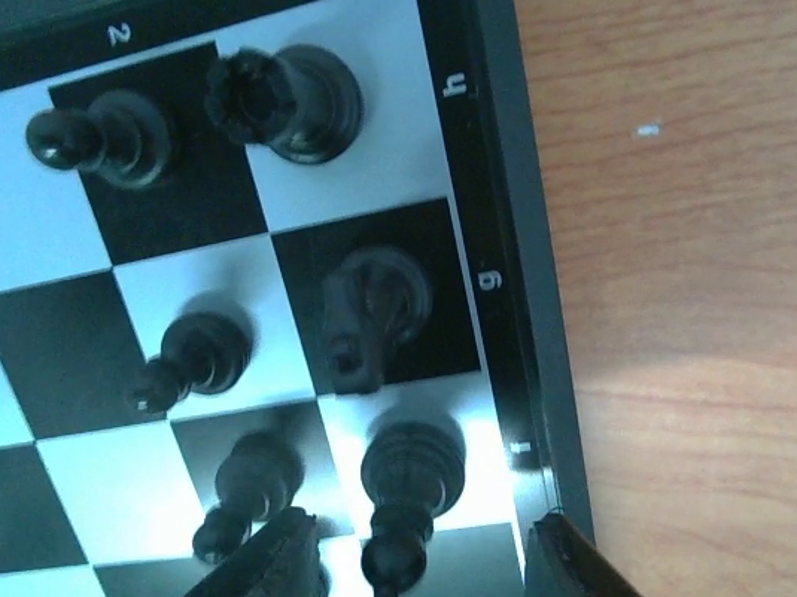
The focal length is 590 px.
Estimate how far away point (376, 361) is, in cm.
7.7
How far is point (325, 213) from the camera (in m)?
0.099
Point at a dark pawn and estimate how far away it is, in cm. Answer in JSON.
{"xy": [124, 142], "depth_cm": 8.8}
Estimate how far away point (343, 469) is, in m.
0.115
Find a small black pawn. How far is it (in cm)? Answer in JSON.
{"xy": [411, 469], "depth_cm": 10.0}
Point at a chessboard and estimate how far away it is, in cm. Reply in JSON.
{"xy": [81, 495], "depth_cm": 12.5}
